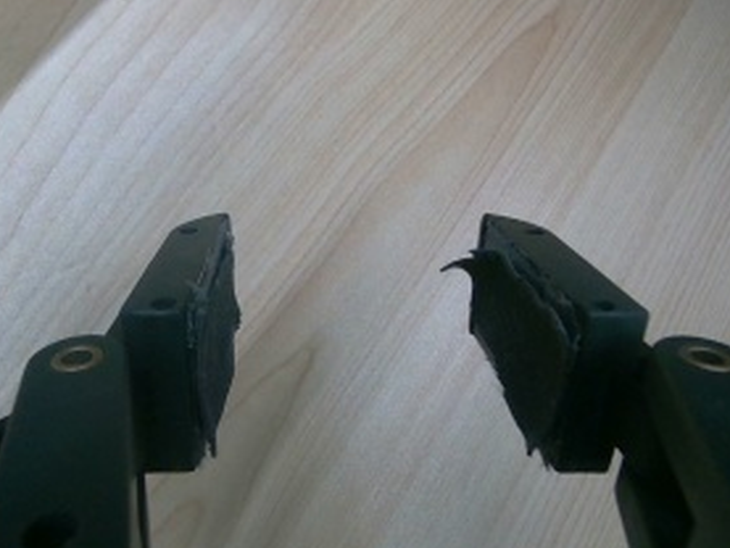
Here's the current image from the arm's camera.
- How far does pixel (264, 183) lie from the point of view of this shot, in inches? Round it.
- That's 6 inches.
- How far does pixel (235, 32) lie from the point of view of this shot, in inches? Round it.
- That's 7 inches.
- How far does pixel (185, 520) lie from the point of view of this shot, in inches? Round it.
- That's 5 inches.
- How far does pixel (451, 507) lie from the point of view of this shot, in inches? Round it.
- That's 6 inches.
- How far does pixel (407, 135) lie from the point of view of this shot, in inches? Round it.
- That's 7 inches.
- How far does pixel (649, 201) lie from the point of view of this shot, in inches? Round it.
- That's 8 inches.
